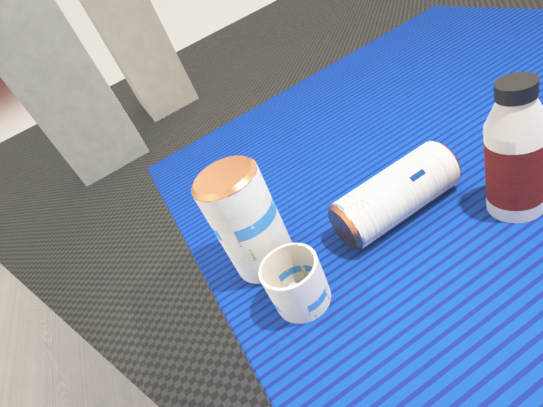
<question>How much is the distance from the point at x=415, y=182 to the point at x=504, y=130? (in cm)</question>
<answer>9.2</answer>
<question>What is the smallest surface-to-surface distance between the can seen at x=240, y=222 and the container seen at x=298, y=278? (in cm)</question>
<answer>1.0</answer>
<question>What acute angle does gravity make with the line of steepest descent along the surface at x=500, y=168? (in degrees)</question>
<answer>0</answer>
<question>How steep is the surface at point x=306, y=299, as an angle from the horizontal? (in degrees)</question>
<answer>89</answer>
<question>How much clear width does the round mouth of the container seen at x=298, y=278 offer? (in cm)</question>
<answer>4.9</answer>
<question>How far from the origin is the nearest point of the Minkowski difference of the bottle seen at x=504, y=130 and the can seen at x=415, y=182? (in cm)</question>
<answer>2.7</answer>
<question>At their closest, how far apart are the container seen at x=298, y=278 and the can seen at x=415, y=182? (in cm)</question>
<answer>4.2</answer>
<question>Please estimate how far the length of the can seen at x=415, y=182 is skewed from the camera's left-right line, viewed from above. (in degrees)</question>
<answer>28</answer>
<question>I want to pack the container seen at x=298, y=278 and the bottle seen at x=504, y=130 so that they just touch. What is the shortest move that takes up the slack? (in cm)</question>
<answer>16.7</answer>
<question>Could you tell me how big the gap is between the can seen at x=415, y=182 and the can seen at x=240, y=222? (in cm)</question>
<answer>4.5</answer>
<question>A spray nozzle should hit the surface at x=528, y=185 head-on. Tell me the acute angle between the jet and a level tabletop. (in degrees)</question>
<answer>0</answer>
